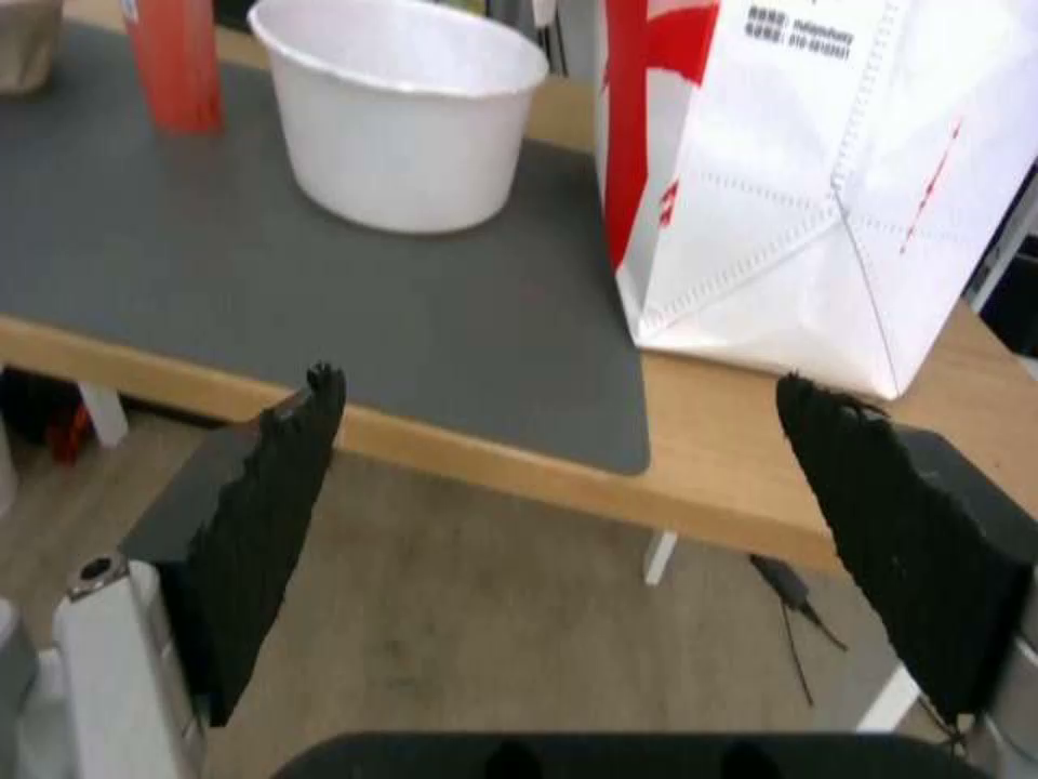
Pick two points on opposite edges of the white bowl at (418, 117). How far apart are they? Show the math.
True span ≈ 18.6 cm
Edge pixels: (280, 117), (528, 117)
Span in pixels = 528 − 280 = 248 px
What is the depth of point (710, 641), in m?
1.165
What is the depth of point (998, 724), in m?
0.072
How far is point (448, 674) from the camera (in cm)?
101.6
